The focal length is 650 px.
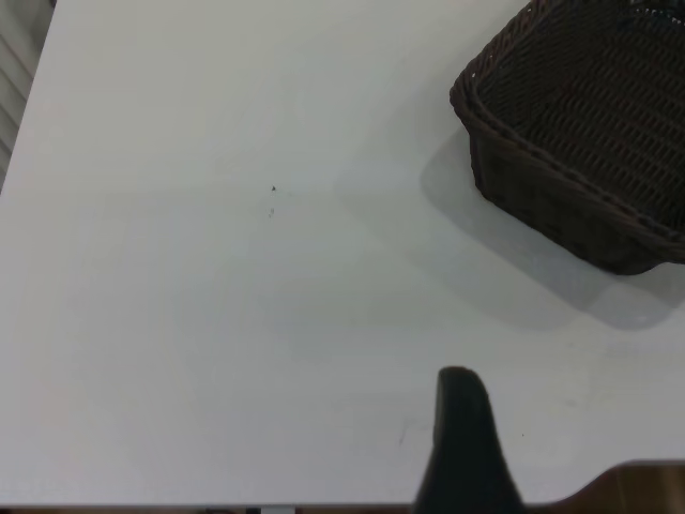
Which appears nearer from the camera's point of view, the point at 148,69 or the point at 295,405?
the point at 295,405

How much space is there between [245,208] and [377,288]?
5.21 inches

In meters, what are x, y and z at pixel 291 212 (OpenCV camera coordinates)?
(-0.048, -0.043, 0.541)

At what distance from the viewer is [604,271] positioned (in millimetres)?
501

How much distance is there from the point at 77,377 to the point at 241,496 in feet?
0.504

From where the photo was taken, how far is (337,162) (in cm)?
56.0

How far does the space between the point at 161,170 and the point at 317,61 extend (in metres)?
0.176

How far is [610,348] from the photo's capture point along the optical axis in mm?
473

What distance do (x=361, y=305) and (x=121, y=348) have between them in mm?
183

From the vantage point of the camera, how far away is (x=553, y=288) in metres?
0.496

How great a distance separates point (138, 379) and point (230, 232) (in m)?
0.135

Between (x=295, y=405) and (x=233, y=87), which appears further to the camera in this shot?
(x=233, y=87)

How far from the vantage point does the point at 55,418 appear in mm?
475

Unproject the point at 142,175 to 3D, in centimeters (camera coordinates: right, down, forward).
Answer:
(-17.8, -7.7, 56.6)

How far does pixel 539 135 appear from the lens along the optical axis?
550 millimetres

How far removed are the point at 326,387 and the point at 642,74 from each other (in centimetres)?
38.2

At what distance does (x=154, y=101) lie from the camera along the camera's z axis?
23.67 inches

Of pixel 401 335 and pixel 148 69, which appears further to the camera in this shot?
pixel 148 69

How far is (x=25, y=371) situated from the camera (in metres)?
0.493

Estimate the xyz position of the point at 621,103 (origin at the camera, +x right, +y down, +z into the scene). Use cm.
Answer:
(22.9, -13.7, 56.0)

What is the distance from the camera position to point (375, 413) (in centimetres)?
46.2
